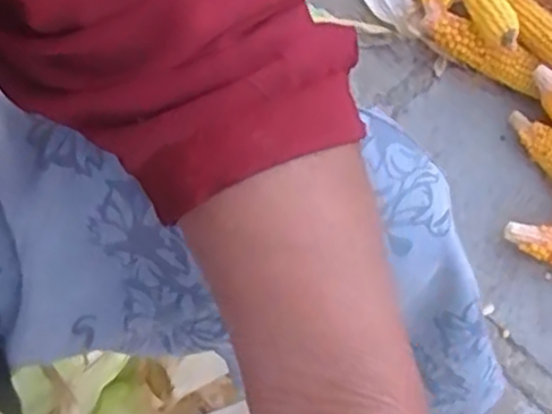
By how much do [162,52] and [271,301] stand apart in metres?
0.10

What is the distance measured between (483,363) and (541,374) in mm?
365

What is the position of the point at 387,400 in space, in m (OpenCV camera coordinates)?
(0.035, 0.061, 0.249)

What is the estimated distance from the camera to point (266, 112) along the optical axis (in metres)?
0.29

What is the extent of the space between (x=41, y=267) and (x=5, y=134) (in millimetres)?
70

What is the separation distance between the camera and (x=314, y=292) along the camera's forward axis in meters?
0.27

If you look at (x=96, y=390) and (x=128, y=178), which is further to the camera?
(x=96, y=390)

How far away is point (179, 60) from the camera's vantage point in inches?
11.68

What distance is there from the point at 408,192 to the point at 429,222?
2.0 centimetres

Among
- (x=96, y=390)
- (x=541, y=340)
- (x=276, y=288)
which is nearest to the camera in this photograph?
(x=276, y=288)

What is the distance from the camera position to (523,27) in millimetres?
927

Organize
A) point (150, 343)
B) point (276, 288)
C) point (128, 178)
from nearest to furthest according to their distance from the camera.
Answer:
point (276, 288)
point (128, 178)
point (150, 343)

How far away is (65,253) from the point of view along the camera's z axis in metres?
0.40

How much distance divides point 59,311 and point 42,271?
3.3cm

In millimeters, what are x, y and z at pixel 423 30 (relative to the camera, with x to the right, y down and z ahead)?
(179, -215, 963)

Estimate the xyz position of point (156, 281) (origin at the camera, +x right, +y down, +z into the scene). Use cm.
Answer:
(-5.9, 3.7, 38.9)

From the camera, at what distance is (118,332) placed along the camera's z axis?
430 mm

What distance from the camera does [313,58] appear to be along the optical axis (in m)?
0.30

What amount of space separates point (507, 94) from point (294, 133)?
0.71m

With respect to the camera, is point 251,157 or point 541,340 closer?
point 251,157

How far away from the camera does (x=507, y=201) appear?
2.937ft

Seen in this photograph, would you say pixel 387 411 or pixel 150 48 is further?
pixel 150 48

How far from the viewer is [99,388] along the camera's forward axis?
0.64 metres
